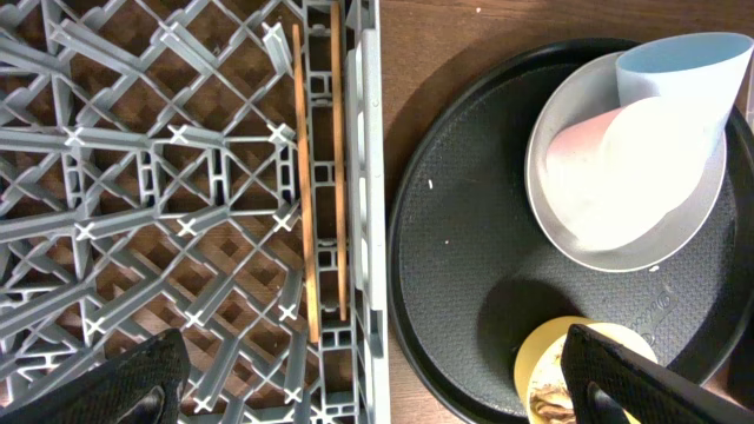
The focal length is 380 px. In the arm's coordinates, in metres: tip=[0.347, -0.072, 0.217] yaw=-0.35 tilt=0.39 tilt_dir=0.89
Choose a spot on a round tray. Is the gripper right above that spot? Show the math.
Round tray: pixel (483, 278)
Where the gripper would land: (341, 231)
Error right in the image ≈ 0.127 m
Error up in the image ≈ -0.045 m
Image right, in the arm's axes = (cos(yaw), sin(yaw)) = (cos(-0.35), sin(-0.35)) = (0.939, -0.343)
Image up, in the arm's axes = (-sin(yaw), cos(yaw)) = (0.343, 0.939)
Move = error right * image right + error up * image up = 0.127 * (0.939, -0.343) + (-0.045) * (0.343, 0.939) = (0.104, -0.086) m
New position = tip + move = (0.347, -0.072) + (0.104, -0.086) = (0.451, -0.158) m
Distance to move = sqrt(0.104^2 + (-0.086)^2) = 0.135 m
Lined up (within 0.02 m)? 0.135 >= 0.02, so no
